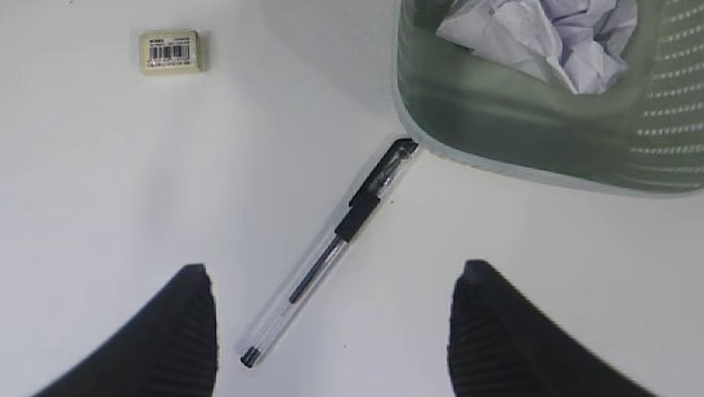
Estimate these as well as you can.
> Determine the physical width of the yellowish eraser. In millimetres, please. Just the number.
24
> How much does the yellowish eraser measure along its longest side? In millimetres, please. Just the number.
34
> Estimate how far from the lens the yellowish eraser is. In millimetres, please. Just the number.
355
> dist the pen at <310, 275> to the yellowish eraser at <167, 50>? In millimetres, please. Just the number.
148
> i need the depth for the pen at <310, 275>
In millimetres, please. Just the number.
348
